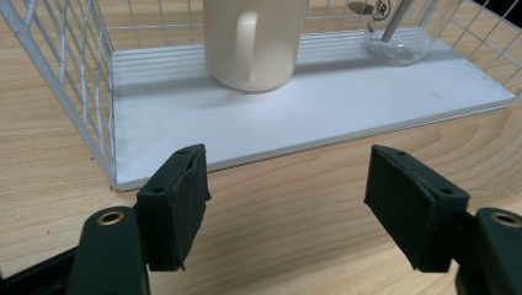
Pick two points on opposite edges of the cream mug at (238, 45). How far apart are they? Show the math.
Real span: about 7.8 cm
Edges: (204, 45), (298, 45)
Span in pixels = 298 - 204 = 94 px
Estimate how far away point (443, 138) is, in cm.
25.5
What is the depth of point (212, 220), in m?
0.179
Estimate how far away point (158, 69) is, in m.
0.245
